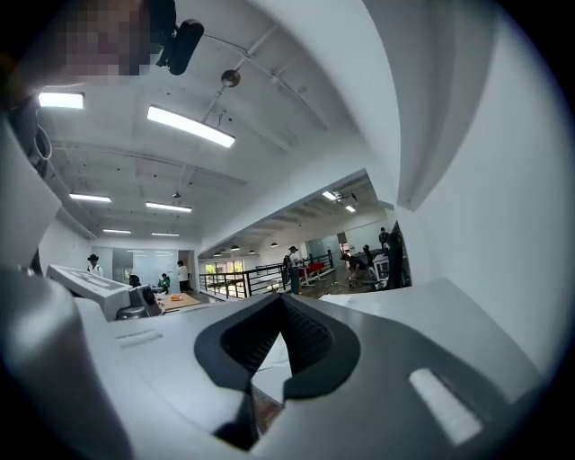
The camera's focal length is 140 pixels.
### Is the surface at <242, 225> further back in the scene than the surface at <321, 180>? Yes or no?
Yes

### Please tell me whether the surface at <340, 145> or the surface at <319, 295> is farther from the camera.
surface at <319, 295>

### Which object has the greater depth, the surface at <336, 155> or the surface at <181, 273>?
surface at <181, 273>

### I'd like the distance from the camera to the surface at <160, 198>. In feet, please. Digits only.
11.6

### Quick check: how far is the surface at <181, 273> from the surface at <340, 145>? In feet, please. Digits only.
21.9

